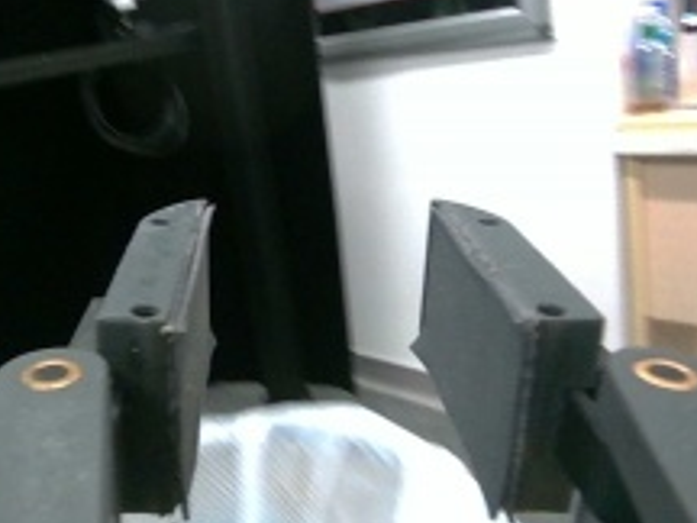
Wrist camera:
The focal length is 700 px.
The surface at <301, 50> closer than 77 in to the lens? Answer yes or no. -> yes
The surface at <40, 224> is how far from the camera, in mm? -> The surface at <40, 224> sits about 1297 mm away.
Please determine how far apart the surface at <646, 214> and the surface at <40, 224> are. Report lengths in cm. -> 117.4 cm or so.
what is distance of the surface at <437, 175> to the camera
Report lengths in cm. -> The depth is 166.1 cm.
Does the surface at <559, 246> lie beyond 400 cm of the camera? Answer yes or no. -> no
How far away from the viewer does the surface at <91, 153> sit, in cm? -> About 136.6 cm from the camera.
